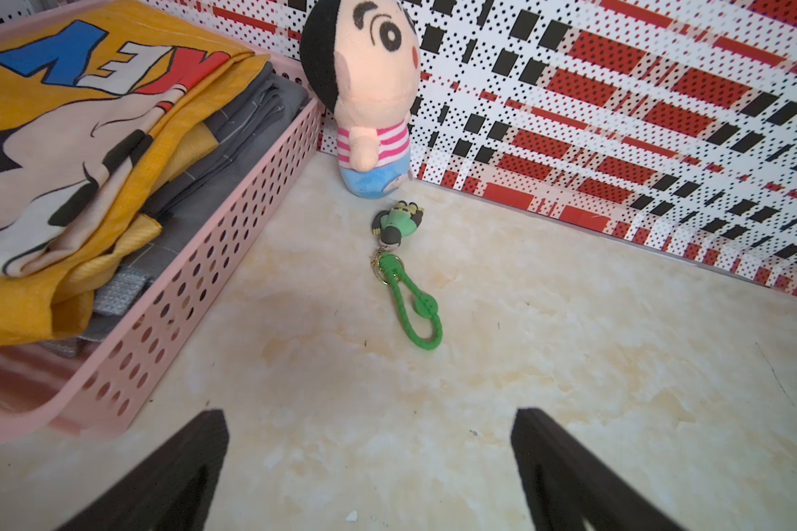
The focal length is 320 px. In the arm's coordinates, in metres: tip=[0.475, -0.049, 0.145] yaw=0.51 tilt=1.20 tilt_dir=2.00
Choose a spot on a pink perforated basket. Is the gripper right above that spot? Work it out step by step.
Pink perforated basket: pixel (84, 389)
Where the gripper would land: (320, 486)
Gap right in the image ≈ -0.114 m
Gap up in the image ≈ 0.022 m
Image right, in the arm's axes = (cos(yaw), sin(yaw)) = (cos(0.51), sin(0.51)) = (0.873, 0.488)
Image up, in the arm's axes = (-sin(yaw), cos(yaw)) = (-0.488, 0.873)
Move = gap right × image right + gap up × image up = -0.114 × (0.873, 0.488) + 0.022 × (-0.488, 0.873) = (-0.110, -0.036) m
New position = tip + move = (0.475, -0.049) + (-0.110, -0.036) = (0.365, -0.085) m
Distance to move = √((-0.110)² + (-0.036)²) = 0.116 m
Lined up (within 0.02 m)? 0.116 ≥ 0.02, so no
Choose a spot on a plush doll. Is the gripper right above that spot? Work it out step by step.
Plush doll: pixel (359, 37)
Where the gripper would land: (320, 486)
Gap right in the image ≈ -0.013 m (measured in the arm's xy plane; from this camera angle, the point appears right of the landing spot)
Gap up in the image ≈ 0.243 m
Image right, in the arm's axes = (cos(yaw), sin(yaw)) = (cos(0.51), sin(0.51)) = (0.873, 0.488)
Image up, in the arm's axes = (-sin(yaw), cos(yaw)) = (-0.488, 0.873)
Move = gap right × image right + gap up × image up = -0.013 × (0.873, 0.488) + 0.243 × (-0.488, 0.873) = (-0.130, 0.206) m
New position = tip + move = (0.475, -0.049) + (-0.130, 0.206) = (0.345, 0.157) m
Distance to move = √((-0.130)² + 0.206²) = 0.244 m
Lined up (within 0.02 m)? 0.244 ≥ 0.02, so no
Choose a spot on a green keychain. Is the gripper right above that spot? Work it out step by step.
Green keychain: pixel (396, 222)
Where the gripper would land: (320, 486)
Gap right in the image ≈ 0.053 m
Gap up in the image ≈ 0.204 m
Image right, in the arm's axes = (cos(yaw), sin(yaw)) = (cos(0.51), sin(0.51)) = (0.873, 0.488)
Image up, in the arm's axes = (-sin(yaw), cos(yaw)) = (-0.488, 0.873)
Move = gap right × image right + gap up × image up = 0.053 × (0.873, 0.488) + 0.204 × (-0.488, 0.873) = (-0.053, 0.204) m
New position = tip + move = (0.475, -0.049) + (-0.053, 0.204) = (0.422, 0.155) m
Distance to move = √((-0.053)² + 0.204²) = 0.211 m
Lined up (within 0.02 m)? 0.211 ≥ 0.02, so no
